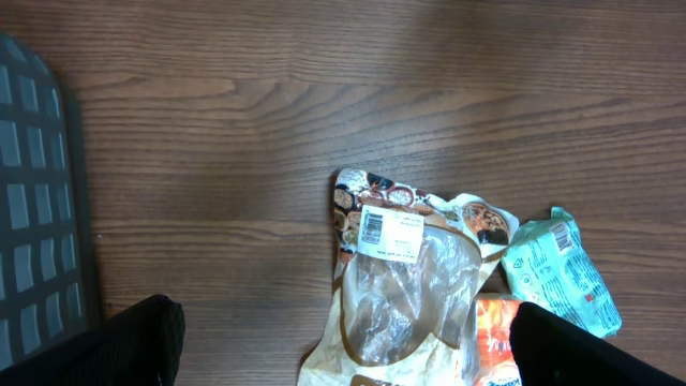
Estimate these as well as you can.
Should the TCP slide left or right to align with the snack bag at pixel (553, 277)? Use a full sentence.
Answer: To bring the tool in line with the snack bag at pixel (553, 277), nudge it right.
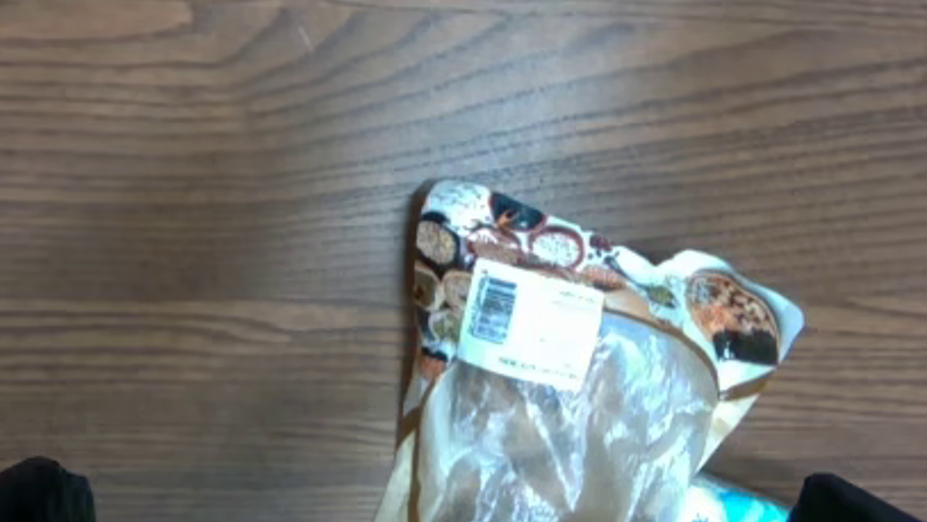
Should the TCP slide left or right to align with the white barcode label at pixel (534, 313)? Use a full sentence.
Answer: To bring the tool in line with the white barcode label at pixel (534, 313), nudge it right.
